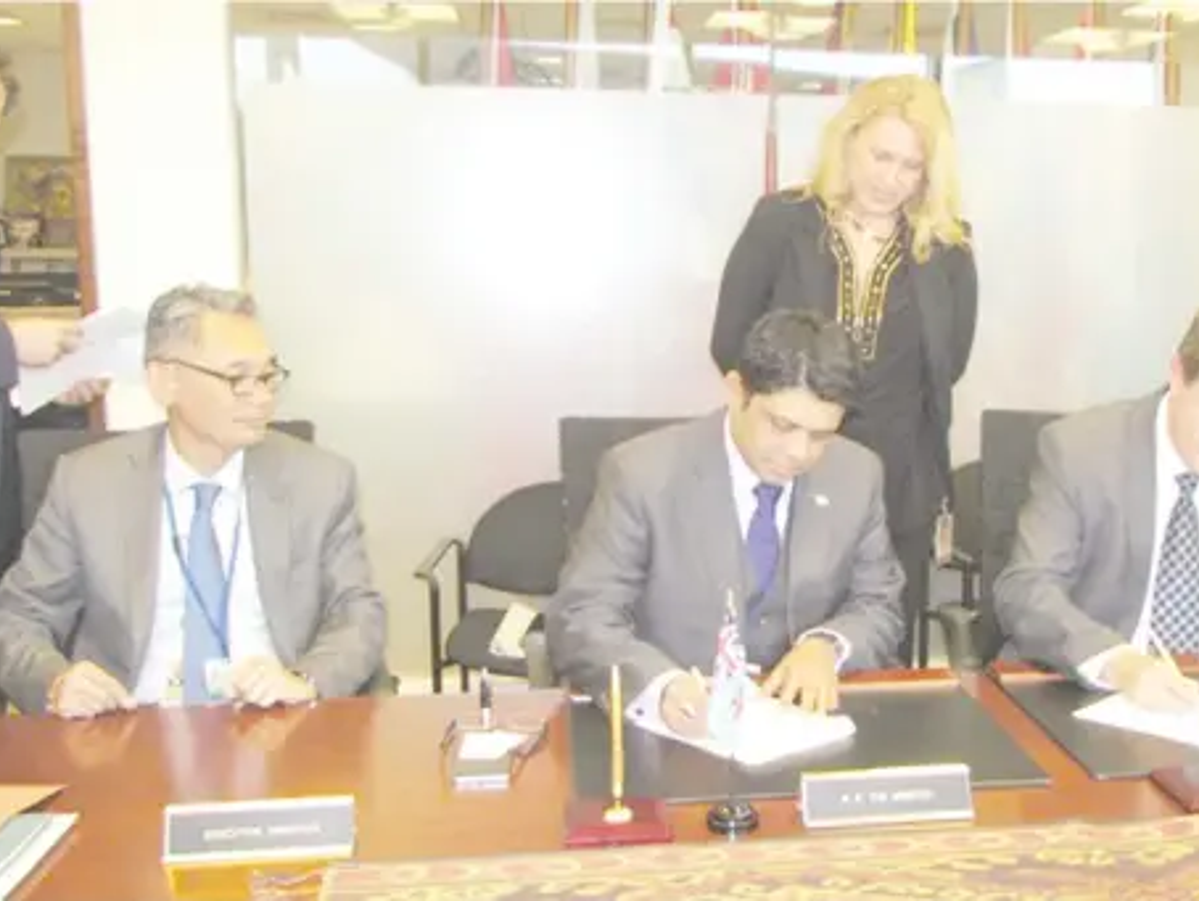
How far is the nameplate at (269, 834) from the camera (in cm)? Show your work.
Edges: (162, 834), (356, 826)
Physical span across the line of sight ≈ 20.0 cm
Span in pixels = √((356 − 162)² + (834 − 826)²) = 194 px
Focal length ≈ 1520 px
Depth = focal length × physical span / span in pixels = 1520 × 20.0 / 194 = 156.7 cm
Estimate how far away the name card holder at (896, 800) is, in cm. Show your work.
Edges: (797, 802), (972, 791)
Physical span across the line of sight ≈ 19.4 cm
Span in pixels = √((972 − 797)² + (802 − 791)²) = 175 px
Depth = focal length × physical span / span in pixels = 1520 × 19.4 / 175 = 168.5 cm
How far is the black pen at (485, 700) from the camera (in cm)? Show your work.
Edges: (484, 673), (487, 730)
Physical span across the line of sight ≈ 7.5 cm
Span in pixels = √((487 − 484)² + (730 − 673)²) = 57 px
Depth = focal length × physical span / span in pixels = 1520 × 7.5 / 57 = 200.0 cm
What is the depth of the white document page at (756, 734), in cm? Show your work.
Edges: (632, 724), (854, 721)
Physical span across the line of sight ≈ 28.0 cm
Span in pixels = √((854 − 632)² + (724 − 721)²) = 222 px
Depth = focal length × physical span / span in pixels = 1520 × 28.0 / 222 = 191.7 cm
